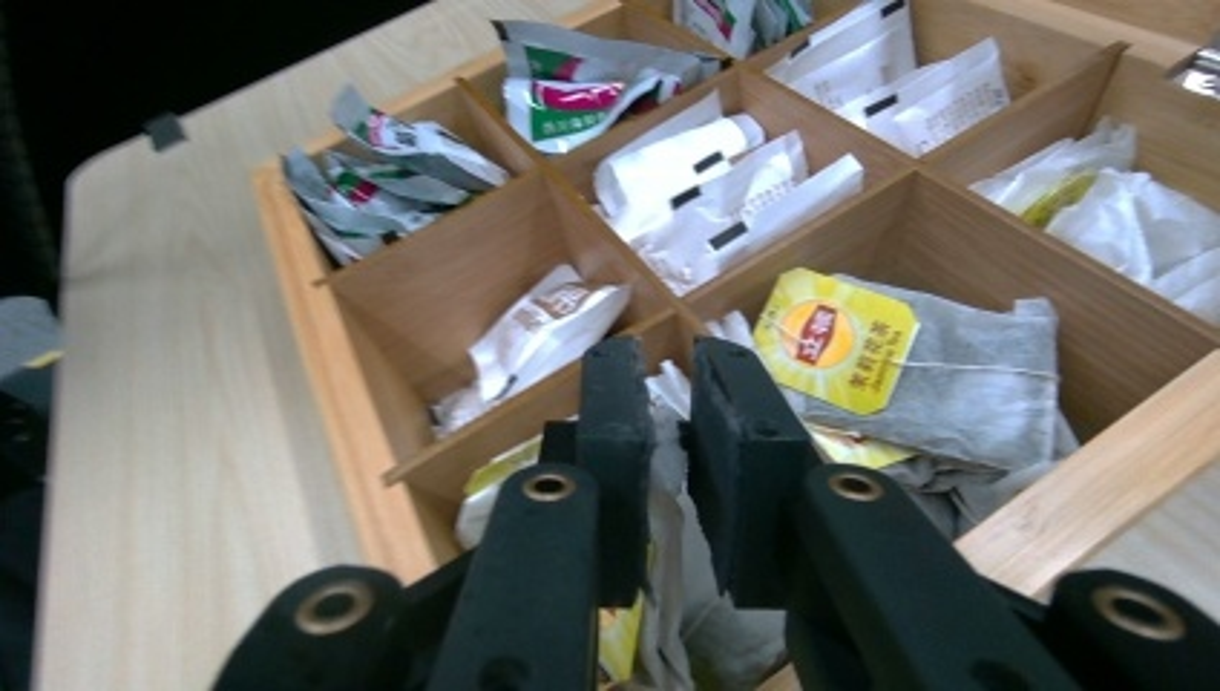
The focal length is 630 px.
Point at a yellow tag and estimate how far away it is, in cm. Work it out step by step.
Pixel: (835, 329)
Opposite edges: (764, 311), (900, 366)
Size in pixels = √((900 - 764)² + (366 - 311)²) = 147 px
Real size ≈ 3.1 cm
Distance = focal length · real size / size in pixels = 630 · 3.1 / 147 = 13.3 cm
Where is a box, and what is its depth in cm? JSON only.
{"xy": [392, 315], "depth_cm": 18.4}
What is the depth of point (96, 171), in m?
0.41
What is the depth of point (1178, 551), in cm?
15.7
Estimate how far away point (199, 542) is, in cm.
21.5
